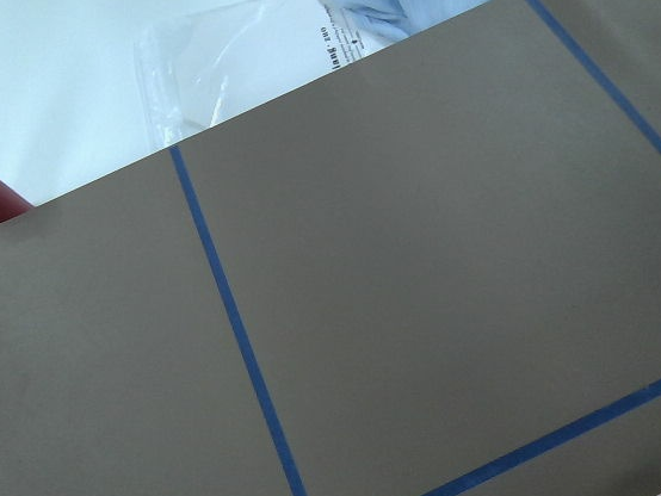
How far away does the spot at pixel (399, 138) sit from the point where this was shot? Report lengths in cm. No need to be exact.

53 cm.

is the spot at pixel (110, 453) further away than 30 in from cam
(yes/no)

No.

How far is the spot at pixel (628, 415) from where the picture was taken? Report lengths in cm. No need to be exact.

41 cm.

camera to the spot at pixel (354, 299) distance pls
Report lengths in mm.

476 mm.

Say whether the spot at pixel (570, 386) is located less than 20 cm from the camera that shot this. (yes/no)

No.

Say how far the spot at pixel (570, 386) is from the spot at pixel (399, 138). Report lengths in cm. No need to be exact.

26 cm.

